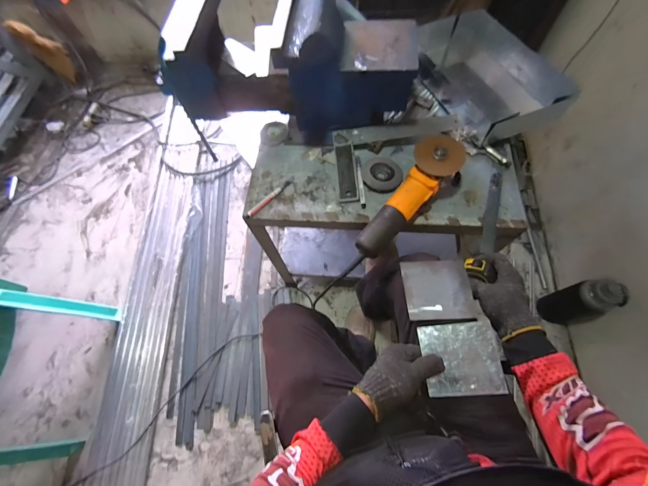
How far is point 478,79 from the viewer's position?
33.20 inches

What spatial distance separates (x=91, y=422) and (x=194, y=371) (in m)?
0.370

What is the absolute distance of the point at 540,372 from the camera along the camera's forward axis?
1.405 ft

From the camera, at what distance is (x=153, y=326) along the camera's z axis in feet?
3.657

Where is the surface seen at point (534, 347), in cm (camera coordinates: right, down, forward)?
(32.4, 16.1, 45.9)

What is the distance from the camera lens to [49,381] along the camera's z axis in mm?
1071

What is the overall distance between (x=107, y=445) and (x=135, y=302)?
46.6 centimetres

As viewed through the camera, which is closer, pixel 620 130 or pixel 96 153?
pixel 620 130

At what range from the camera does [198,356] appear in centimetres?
106.6

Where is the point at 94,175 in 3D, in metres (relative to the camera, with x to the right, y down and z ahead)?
(-1.100, -0.324, 1.427)

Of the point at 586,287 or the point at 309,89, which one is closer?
the point at 309,89

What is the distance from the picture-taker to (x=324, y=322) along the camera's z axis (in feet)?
2.279

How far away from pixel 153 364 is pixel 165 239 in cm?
48.2

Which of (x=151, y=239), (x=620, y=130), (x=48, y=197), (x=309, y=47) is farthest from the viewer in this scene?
(x=48, y=197)

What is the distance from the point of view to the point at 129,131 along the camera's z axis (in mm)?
1522

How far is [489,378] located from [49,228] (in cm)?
173.1

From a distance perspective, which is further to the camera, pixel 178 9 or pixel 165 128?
pixel 165 128

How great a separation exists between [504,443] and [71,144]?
203.2cm

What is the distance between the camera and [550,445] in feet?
1.349

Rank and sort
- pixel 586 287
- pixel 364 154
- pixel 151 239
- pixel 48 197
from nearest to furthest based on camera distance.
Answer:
pixel 364 154, pixel 586 287, pixel 151 239, pixel 48 197

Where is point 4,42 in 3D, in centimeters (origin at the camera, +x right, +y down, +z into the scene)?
(-142.7, -89.7, 132.7)

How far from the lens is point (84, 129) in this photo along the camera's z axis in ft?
5.034

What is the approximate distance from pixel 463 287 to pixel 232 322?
0.869 meters
